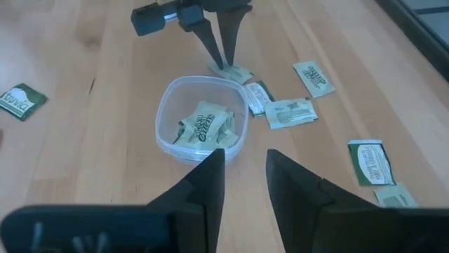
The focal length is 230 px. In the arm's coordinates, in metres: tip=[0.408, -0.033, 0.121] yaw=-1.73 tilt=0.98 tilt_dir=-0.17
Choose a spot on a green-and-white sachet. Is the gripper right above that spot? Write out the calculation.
Green-and-white sachet: at (367, 151)
Where the gripper would land: (234, 223)
Gap right in the image ≈ 0.150 m
Gap up in the image ≈ 0.074 m
Image right, in the arm's axes = (cos(yaw), sin(yaw)) = (cos(-1.73), sin(-1.73)) = (-0.159, -0.987)
Image up, in the arm's axes = (-sin(yaw), cos(yaw)) = (0.987, -0.159)
Move = gap right · image right + gap up · image up = 0.150 · (-0.159, -0.987) + 0.074 · (0.987, -0.159) = (0.049, -0.160) m
New position = tip + move = (0.408, -0.033) + (0.049, -0.160) = (0.457, -0.193) m
Length of the move = √(0.049² + (-0.160)²) = 0.167 m
Lined up (within 0.02 m)? 0.167 ≥ 0.02, so no
